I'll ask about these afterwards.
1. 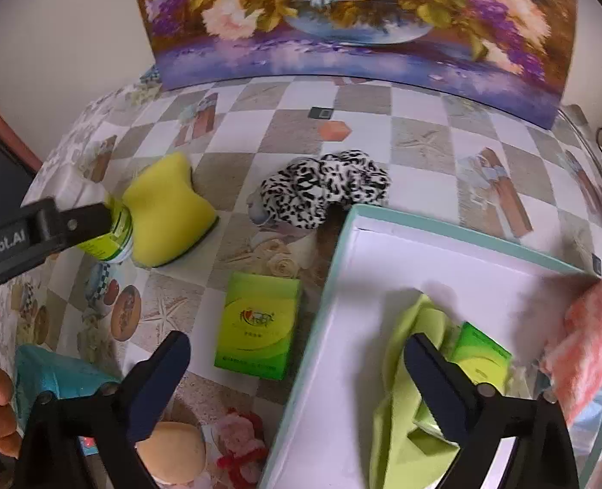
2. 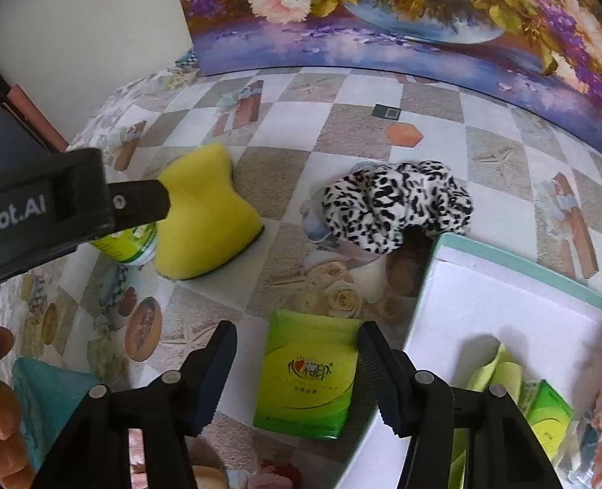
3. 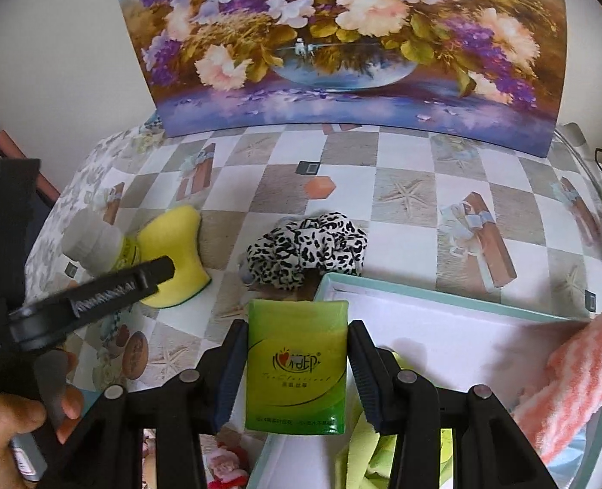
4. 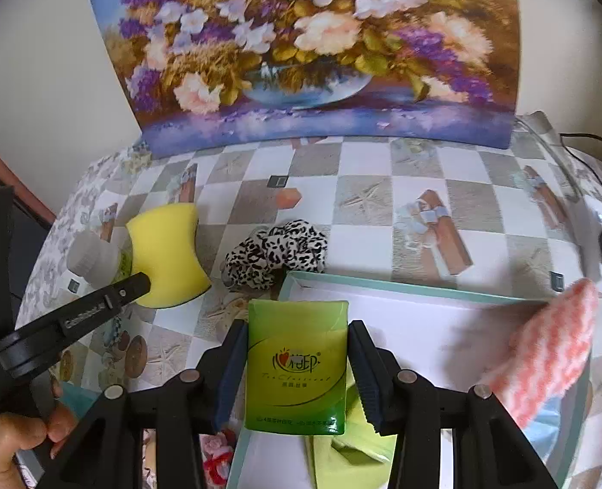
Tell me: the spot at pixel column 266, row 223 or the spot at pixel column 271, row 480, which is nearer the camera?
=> The spot at pixel column 271, row 480
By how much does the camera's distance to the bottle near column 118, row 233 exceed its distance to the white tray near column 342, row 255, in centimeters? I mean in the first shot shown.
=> Roughly 3.5 cm
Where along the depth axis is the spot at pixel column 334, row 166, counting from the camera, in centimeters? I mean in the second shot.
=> Roughly 19.1 cm
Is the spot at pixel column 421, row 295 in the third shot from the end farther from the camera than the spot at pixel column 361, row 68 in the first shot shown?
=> No
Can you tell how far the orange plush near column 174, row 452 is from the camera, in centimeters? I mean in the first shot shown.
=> Roughly 11.7 cm
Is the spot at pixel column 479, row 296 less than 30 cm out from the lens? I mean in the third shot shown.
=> Yes
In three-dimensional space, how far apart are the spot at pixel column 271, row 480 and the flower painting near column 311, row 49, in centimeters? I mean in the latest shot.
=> Roughly 44.2 cm
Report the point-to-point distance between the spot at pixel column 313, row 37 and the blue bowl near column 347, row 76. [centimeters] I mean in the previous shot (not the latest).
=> Roughly 6.2 cm
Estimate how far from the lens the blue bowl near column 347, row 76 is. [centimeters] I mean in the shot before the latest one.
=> Roughly 25.8 cm
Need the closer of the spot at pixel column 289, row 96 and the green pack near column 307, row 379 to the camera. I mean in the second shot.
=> The green pack near column 307, row 379
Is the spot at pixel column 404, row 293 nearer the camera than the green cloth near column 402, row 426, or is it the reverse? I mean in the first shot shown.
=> The green cloth near column 402, row 426
